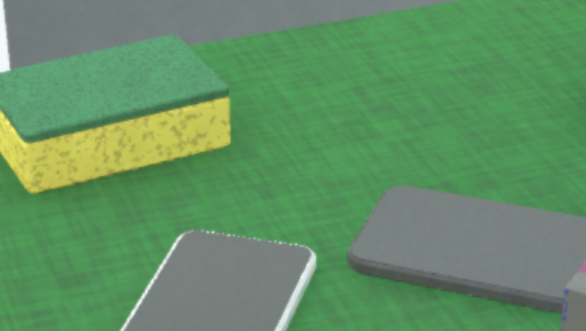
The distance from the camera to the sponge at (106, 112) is 84.5 centimeters.
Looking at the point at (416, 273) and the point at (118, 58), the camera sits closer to the point at (416, 273).
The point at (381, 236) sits 79.4 centimeters from the camera.
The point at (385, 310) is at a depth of 75.6 centimeters.
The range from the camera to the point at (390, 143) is 89.0 centimeters.
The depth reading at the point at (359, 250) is 78.4 centimeters.
